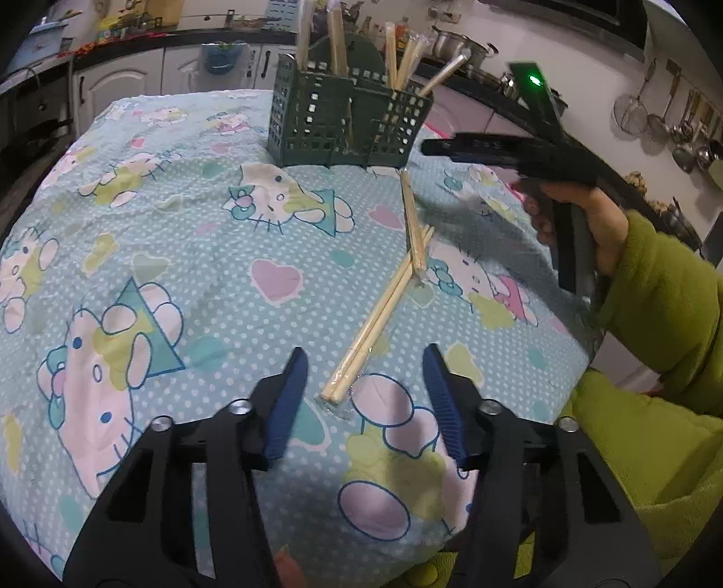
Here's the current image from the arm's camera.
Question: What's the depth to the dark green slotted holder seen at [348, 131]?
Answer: About 27.0 cm

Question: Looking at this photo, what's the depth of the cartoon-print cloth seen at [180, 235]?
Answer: About 16.4 cm

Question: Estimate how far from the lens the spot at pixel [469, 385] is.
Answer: About 8.6 cm

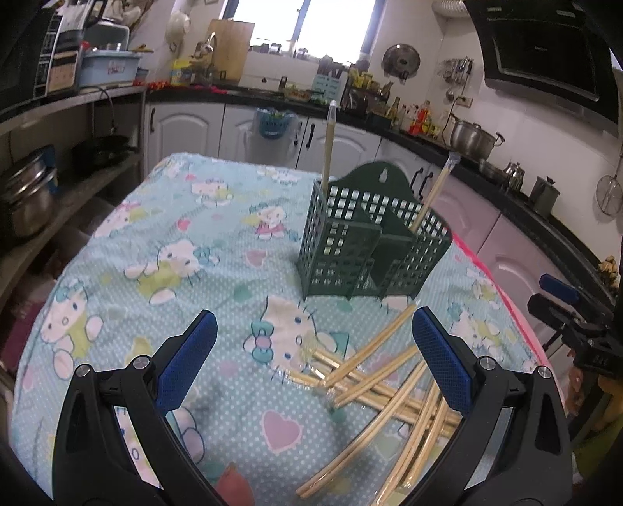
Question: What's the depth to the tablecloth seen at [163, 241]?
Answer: About 28.8 cm

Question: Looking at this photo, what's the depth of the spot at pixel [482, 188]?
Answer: About 56.6 cm

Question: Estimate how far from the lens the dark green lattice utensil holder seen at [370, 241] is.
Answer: About 24.7 cm

